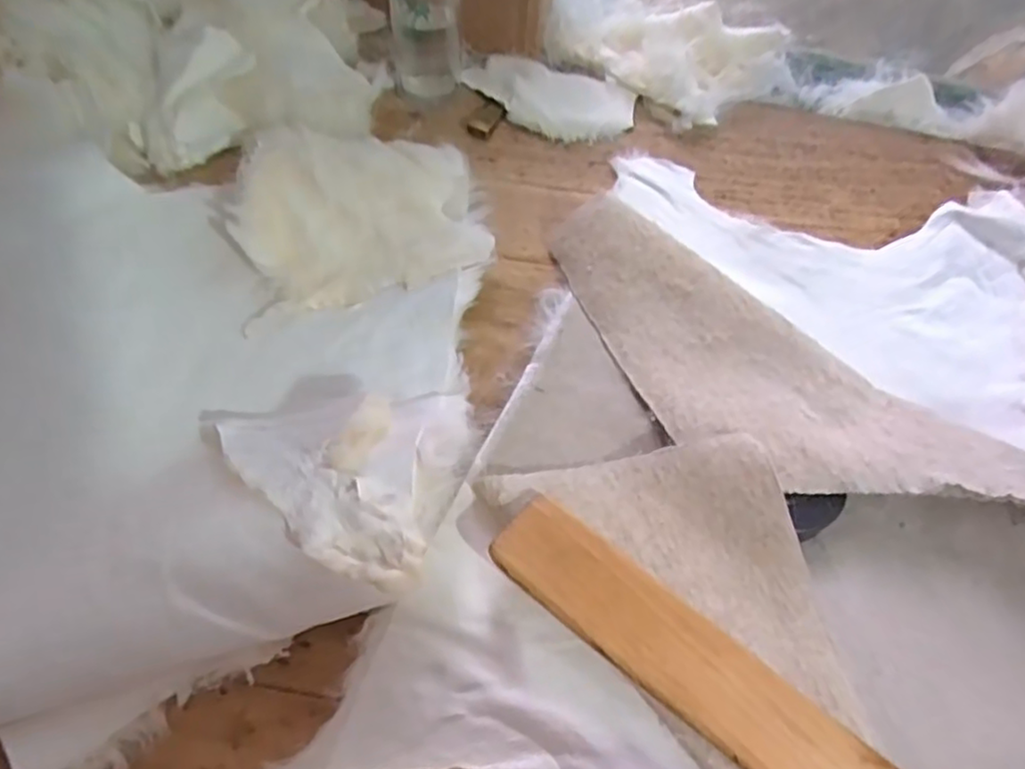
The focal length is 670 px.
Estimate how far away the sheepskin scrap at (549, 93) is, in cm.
64.7
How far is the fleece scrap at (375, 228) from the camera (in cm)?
52.3
